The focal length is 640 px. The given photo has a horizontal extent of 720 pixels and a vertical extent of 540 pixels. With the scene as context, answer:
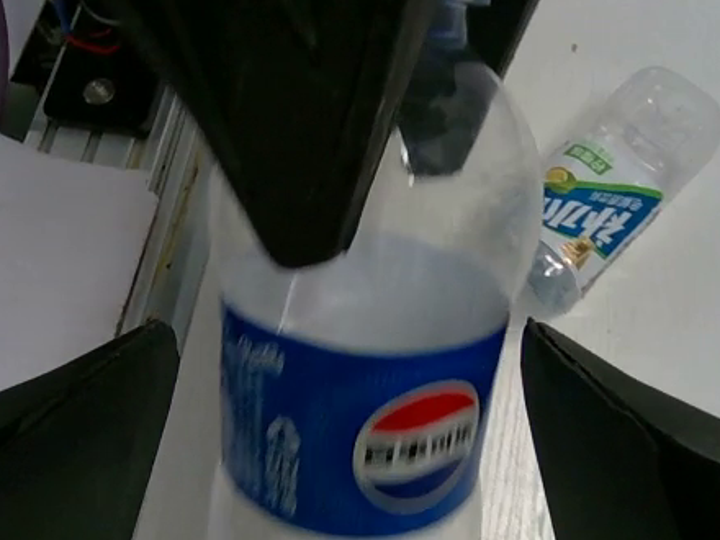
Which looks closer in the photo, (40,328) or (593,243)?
(593,243)

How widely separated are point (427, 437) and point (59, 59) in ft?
1.355

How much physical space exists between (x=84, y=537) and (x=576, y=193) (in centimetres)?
28.0

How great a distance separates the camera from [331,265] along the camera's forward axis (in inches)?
4.15

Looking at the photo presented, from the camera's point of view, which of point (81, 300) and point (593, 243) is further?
point (81, 300)

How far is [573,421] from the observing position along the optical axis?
0.111 metres

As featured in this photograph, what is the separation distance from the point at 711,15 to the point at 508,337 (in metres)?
0.276

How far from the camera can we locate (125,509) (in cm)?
12.1

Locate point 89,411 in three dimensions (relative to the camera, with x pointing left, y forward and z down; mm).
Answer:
(44, 106, 23)

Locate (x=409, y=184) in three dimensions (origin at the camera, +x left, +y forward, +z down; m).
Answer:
(-0.008, 0.104, -0.014)

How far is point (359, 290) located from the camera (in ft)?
0.342

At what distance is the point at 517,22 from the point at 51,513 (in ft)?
0.387

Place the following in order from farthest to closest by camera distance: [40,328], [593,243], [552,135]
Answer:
[552,135] > [40,328] > [593,243]

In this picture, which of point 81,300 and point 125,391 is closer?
point 125,391

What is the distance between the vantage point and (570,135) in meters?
0.406

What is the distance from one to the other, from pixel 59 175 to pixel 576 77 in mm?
340

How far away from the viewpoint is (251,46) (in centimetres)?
8.9

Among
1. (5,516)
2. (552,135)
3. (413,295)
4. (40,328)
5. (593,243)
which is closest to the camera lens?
(5,516)

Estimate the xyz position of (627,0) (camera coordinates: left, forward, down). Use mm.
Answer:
(-187, 439, -188)

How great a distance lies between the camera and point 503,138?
0.113 metres

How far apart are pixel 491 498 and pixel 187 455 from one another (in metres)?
0.165

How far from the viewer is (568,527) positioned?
11.5cm

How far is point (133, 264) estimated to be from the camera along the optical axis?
385mm
